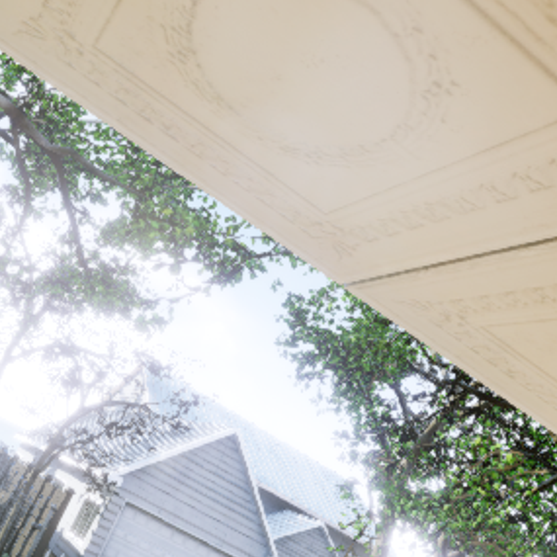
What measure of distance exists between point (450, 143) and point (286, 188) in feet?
1.23

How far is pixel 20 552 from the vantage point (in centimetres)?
1714

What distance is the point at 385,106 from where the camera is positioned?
3.04 feet

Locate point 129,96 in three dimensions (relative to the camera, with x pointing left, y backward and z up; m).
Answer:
(0.29, -1.15, 0.35)

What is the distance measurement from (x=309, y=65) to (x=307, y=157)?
231 millimetres

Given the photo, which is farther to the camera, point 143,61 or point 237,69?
point 143,61

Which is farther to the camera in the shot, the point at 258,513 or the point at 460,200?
the point at 258,513

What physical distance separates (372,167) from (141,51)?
44cm

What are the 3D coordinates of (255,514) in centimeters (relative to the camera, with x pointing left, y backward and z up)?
(98, -2297, -810)

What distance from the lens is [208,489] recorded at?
22163 mm

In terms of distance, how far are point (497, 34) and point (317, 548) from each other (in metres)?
31.5

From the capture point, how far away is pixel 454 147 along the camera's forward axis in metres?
0.96

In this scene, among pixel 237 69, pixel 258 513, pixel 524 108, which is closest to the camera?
pixel 524 108

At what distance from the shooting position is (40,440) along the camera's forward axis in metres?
30.8

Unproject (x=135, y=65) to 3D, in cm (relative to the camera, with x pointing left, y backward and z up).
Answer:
(26, -106, 38)

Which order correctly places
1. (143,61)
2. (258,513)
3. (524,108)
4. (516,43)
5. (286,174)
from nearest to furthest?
(516,43), (524,108), (143,61), (286,174), (258,513)

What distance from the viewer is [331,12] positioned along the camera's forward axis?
2.64ft

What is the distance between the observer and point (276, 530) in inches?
1146

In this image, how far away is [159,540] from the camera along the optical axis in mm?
21146

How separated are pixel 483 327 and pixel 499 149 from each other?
1.99ft

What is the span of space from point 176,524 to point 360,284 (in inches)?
856

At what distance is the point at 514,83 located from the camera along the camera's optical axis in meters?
0.81
